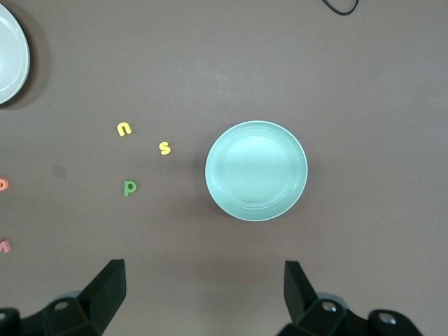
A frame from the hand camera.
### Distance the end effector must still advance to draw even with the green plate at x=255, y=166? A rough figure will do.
38 cm from the fingertips.

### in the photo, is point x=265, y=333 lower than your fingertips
Yes.

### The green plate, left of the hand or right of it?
Going by the photo, right.

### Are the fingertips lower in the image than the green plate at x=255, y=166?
Yes.

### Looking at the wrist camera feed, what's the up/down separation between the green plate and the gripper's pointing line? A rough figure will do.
Offset is 2 cm up.

